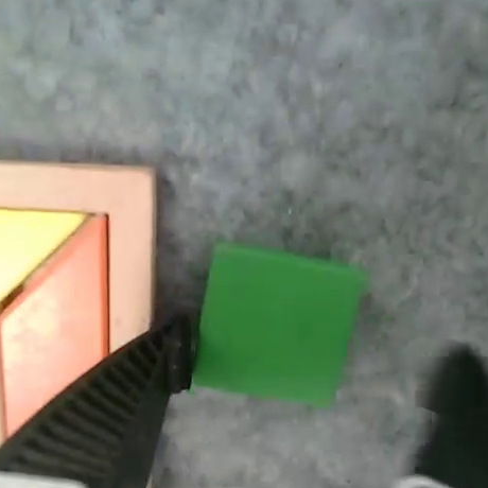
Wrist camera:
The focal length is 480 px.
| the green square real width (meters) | 0.036 |
